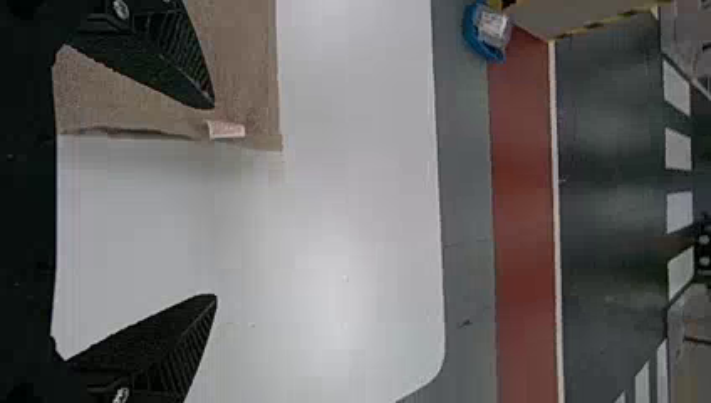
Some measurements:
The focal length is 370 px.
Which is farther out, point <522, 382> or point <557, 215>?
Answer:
Point <557, 215>
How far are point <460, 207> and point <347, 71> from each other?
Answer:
1.59 meters
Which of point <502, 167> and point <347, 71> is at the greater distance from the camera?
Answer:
Point <502, 167>
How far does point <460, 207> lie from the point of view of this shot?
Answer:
1.88 meters
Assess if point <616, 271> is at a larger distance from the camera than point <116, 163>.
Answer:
Yes
